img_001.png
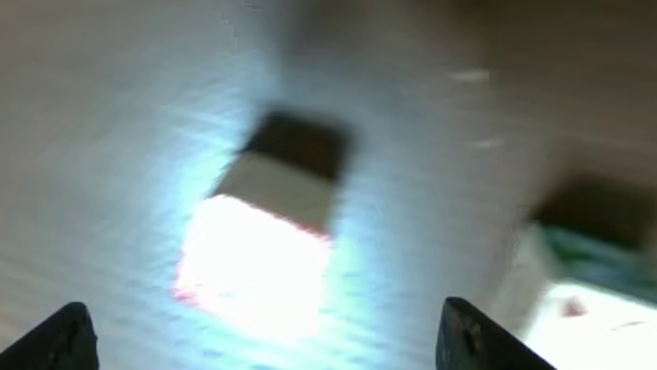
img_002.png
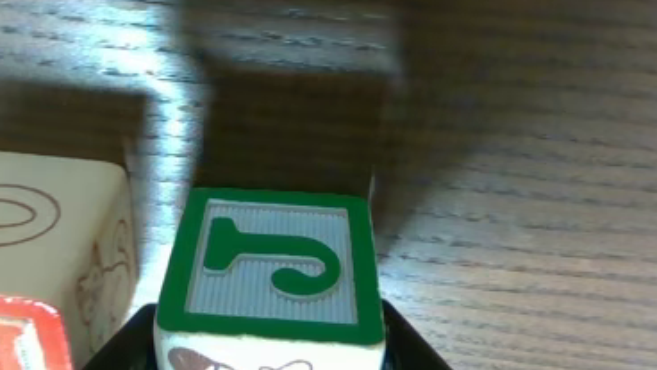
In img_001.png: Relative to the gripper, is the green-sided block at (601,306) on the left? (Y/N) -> N.
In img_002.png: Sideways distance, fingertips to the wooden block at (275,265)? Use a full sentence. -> Measured sideways from the fingers, the position of the wooden block at (275,265) is 0.003 meters to the right.
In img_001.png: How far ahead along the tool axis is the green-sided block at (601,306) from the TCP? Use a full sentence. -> The along-axis distance from the fingertips to the green-sided block at (601,306) works out to 0.023 meters.
